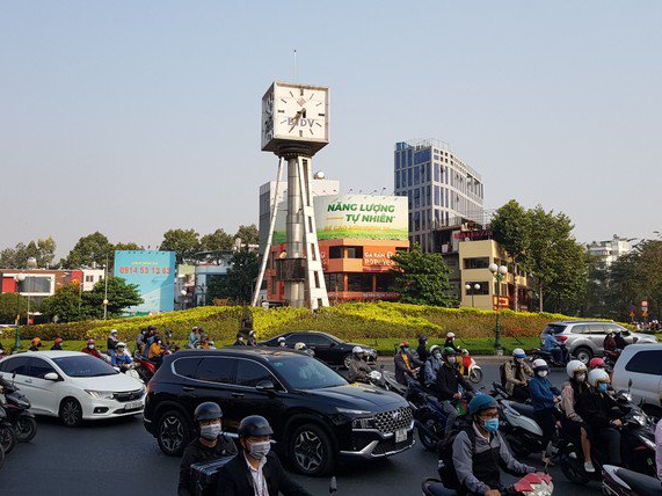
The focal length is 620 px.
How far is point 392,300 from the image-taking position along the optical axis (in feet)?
231

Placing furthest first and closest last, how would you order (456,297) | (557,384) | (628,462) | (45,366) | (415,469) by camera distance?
(456,297) → (557,384) → (45,366) → (415,469) → (628,462)

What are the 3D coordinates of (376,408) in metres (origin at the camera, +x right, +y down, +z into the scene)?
(0.64, 2.25, 8.66)

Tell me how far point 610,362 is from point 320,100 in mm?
35649

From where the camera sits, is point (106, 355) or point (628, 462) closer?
point (628, 462)

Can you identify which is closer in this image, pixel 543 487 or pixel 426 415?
pixel 543 487

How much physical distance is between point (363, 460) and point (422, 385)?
133 inches

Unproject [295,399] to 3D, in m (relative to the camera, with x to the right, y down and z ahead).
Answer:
(-0.52, 2.19, 8.93)

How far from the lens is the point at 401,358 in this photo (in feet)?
45.9

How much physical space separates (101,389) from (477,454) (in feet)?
32.9

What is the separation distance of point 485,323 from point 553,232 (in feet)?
96.6

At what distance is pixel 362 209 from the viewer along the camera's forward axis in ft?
233

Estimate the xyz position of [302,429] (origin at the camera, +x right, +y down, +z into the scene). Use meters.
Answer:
(-0.41, 2.59, 8.80)

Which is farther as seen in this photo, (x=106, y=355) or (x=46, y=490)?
(x=106, y=355)

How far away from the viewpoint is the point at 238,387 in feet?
31.4

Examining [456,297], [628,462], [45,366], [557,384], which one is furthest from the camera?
[456,297]

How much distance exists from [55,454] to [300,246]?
1536 inches

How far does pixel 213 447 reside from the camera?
15.1ft

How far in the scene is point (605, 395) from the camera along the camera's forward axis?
8.23m

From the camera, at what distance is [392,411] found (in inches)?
346

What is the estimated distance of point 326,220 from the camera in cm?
7144

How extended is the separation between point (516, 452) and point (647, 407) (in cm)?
327

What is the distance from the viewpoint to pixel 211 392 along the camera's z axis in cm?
973
